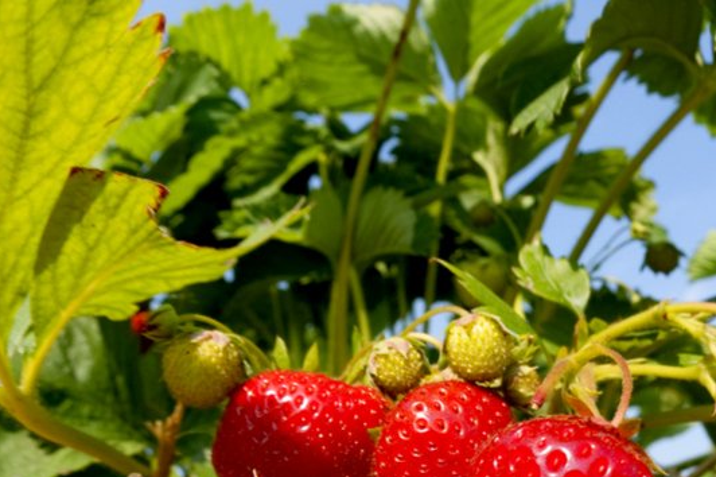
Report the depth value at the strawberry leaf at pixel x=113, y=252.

Estimated at 311 mm.

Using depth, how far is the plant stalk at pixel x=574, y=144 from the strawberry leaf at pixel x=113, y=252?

The distance is about 117 mm.

